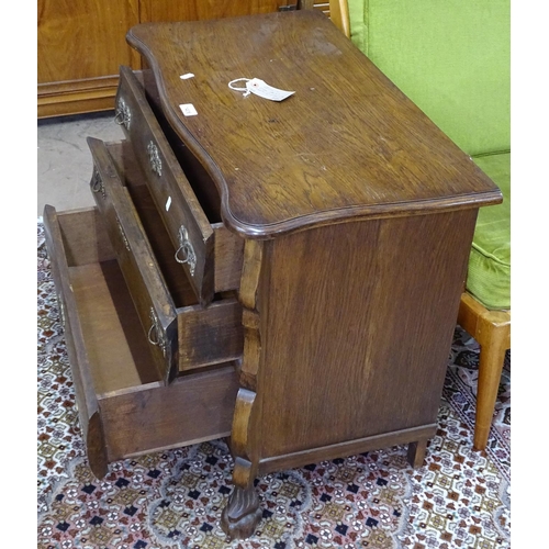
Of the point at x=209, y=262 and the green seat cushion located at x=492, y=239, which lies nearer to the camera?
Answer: The nearer to the camera, of the point at x=209, y=262 and the green seat cushion located at x=492, y=239, is the point at x=209, y=262.
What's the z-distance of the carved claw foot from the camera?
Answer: The carved claw foot appears at a camera distance of 7.9 ft.
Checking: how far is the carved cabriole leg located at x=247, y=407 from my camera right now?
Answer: The carved cabriole leg located at x=247, y=407 is at a depth of 7.4 ft.
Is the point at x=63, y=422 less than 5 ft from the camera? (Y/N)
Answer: N
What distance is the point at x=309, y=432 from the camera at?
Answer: The point at x=309, y=432 has a depth from the camera of 7.8 ft.
